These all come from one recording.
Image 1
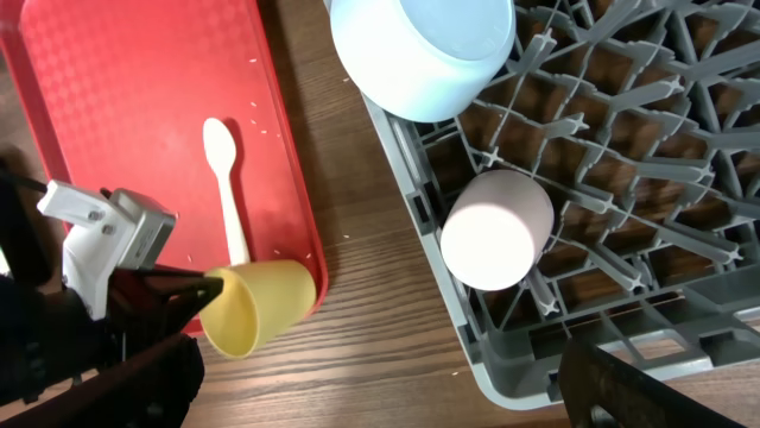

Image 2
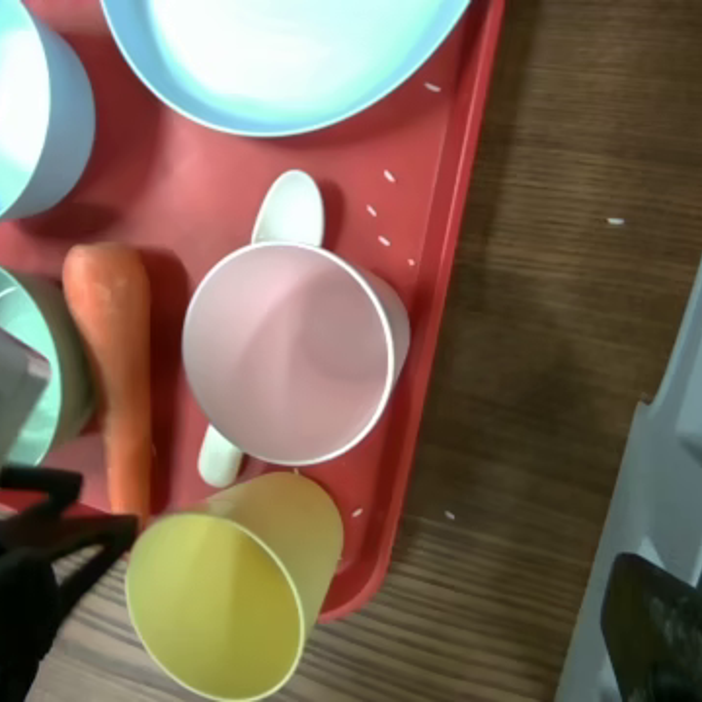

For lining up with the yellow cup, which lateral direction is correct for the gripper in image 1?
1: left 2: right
1

